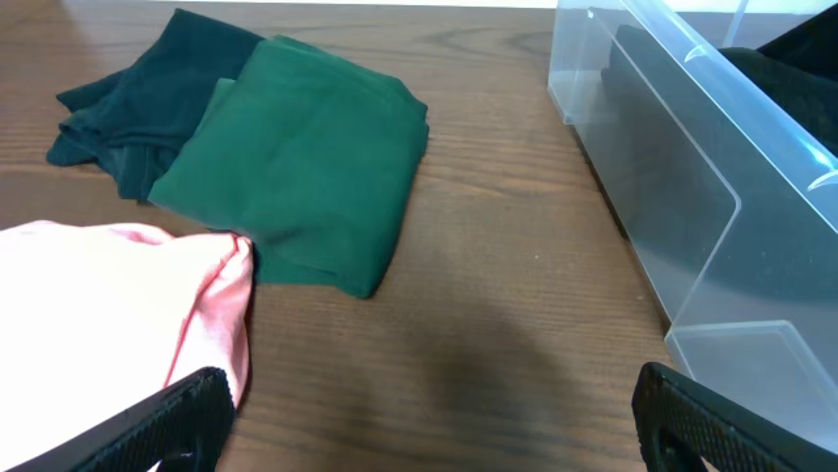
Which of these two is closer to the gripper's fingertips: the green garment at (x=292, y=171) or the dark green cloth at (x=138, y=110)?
green garment
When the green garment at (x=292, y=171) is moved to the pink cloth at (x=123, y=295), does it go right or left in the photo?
left
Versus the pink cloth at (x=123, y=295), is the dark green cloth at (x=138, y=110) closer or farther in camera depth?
farther
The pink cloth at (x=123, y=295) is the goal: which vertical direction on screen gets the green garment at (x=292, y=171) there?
down
